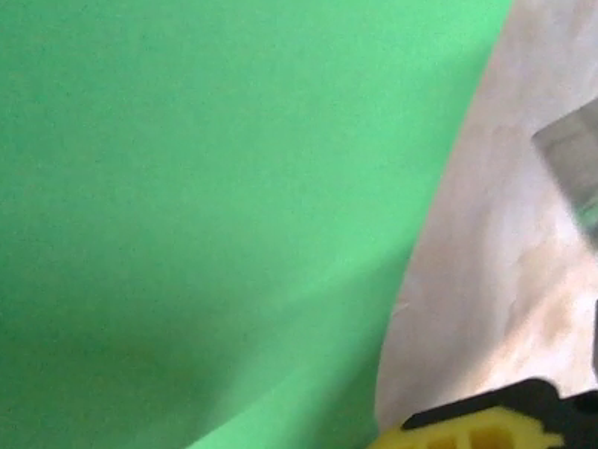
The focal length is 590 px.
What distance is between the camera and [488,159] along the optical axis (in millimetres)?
179

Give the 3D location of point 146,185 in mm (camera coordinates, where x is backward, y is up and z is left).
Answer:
(-98, 7, 26)

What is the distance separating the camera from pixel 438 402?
0.180 m

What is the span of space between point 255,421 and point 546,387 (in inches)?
2.67

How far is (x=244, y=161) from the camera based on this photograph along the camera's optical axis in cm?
11.3

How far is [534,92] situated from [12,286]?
168 millimetres

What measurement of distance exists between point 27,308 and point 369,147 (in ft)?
0.273

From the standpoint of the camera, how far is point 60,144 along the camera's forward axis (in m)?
0.087

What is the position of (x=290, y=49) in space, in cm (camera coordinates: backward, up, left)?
(-11.7, 3.4, 0.2)

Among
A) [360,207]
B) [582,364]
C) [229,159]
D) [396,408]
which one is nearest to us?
[229,159]

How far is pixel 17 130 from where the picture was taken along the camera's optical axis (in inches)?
3.25

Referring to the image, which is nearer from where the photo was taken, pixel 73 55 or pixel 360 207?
pixel 73 55

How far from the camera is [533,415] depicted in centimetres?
12.9

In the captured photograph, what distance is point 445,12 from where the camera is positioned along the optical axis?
15.2cm

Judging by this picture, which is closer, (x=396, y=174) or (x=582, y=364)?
(x=396, y=174)

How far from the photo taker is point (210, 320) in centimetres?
11.2

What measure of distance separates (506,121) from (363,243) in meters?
0.073

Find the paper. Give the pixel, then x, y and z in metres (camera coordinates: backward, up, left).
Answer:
[137, 182], at (-0.097, 0.007, 0.027)
